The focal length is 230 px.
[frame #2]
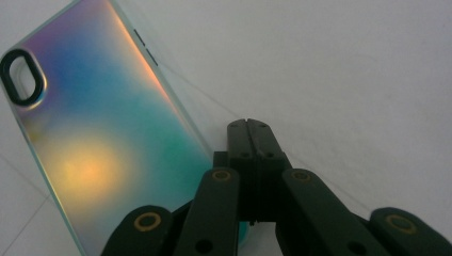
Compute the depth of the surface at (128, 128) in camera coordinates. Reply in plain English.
The camera is 11.3cm from the surface at (128, 128).
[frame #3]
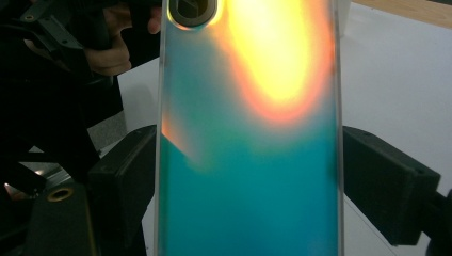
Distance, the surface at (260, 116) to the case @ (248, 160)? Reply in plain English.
About 1.5cm apart.
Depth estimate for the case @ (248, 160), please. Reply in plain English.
Approximately 7.7cm.
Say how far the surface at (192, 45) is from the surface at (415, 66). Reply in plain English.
~36.0cm
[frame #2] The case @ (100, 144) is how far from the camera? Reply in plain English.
Roughly 10.0cm.
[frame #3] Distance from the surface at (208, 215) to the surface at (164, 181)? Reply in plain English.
I get 1.9cm.
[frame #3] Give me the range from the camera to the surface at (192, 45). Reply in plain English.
The surface at (192, 45) sits about 8.2cm away.
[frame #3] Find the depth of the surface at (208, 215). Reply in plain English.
The camera is 7.6cm from the surface at (208, 215).
